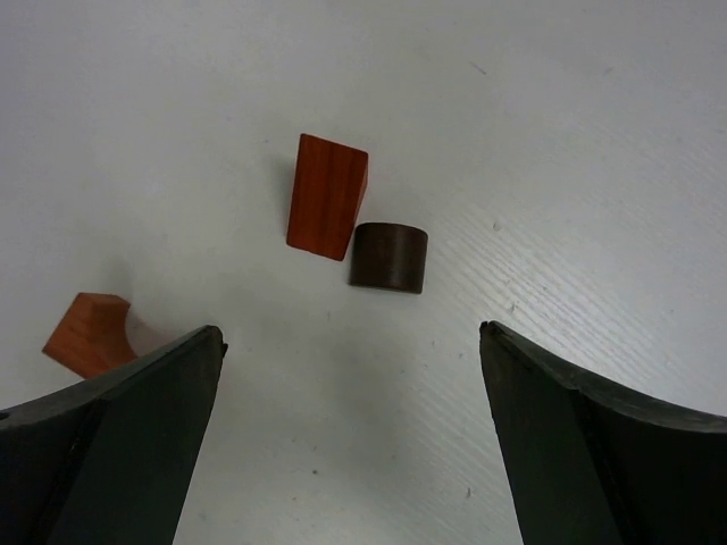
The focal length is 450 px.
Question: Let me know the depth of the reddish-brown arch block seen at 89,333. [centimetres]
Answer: Around 18.7 cm.

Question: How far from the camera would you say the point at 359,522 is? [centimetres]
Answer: Around 20.6 cm.

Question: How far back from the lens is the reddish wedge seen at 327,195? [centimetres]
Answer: Around 19.5 cm.

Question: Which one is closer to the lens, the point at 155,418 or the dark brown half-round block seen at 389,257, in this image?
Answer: The point at 155,418.

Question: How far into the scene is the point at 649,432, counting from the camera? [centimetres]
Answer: Around 6.2 cm.

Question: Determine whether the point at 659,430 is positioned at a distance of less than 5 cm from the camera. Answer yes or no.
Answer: No.

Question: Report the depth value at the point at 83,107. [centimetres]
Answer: Around 22.3 cm.

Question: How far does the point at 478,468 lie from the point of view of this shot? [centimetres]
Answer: Around 20.8 cm.

